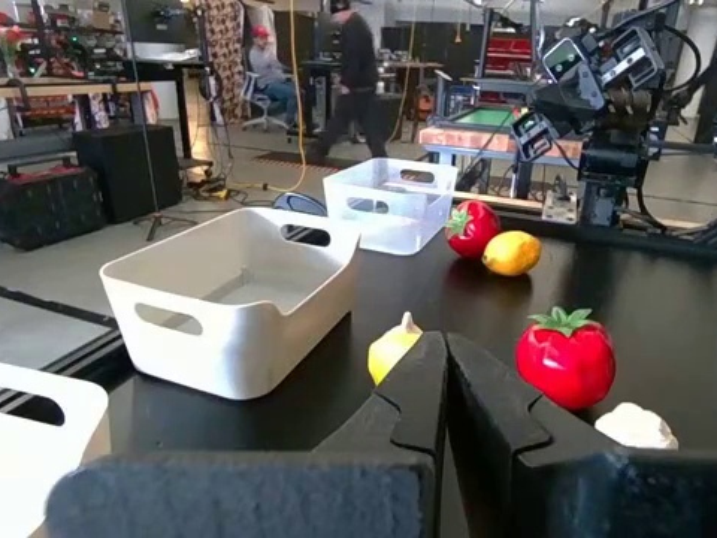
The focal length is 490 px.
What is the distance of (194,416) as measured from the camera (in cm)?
33.9

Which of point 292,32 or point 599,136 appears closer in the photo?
point 599,136

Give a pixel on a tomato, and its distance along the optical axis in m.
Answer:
(566, 356), 0.312 m

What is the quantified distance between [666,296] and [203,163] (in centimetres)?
381.2

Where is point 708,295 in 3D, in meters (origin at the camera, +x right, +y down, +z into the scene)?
(0.395, 0.029, 0.507)

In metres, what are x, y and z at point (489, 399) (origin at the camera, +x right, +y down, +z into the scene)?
(0.020, 0.020, 0.071)

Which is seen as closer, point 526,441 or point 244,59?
point 526,441

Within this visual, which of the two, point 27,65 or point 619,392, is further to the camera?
point 27,65

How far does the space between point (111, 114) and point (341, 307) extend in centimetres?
369.8

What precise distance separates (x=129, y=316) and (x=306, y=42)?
14.320 feet

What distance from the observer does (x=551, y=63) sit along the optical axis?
0.544 meters

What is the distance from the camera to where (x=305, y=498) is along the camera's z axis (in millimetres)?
36

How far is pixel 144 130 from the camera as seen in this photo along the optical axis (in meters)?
3.228

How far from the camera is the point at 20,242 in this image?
287.8cm

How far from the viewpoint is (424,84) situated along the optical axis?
4.201 m

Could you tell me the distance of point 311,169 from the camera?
165.47 inches

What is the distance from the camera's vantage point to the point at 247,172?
4.109 meters

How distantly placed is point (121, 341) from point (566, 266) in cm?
48.6
